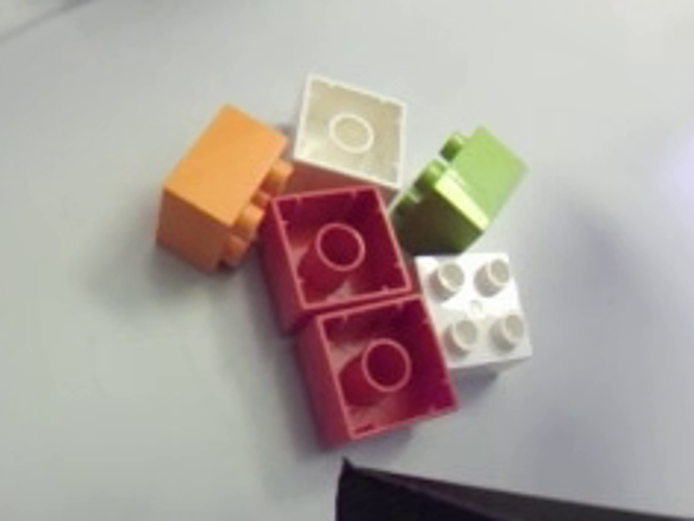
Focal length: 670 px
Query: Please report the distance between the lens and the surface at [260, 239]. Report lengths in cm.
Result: That's 18.2 cm.
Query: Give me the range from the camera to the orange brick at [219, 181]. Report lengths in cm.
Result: Estimated at 15.8 cm.
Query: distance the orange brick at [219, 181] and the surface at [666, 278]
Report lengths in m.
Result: The distance is about 0.182 m.
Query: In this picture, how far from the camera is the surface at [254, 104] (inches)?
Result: 8.3 in from the camera.
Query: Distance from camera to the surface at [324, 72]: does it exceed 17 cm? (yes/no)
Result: Yes
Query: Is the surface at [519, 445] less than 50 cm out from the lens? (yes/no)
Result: Yes
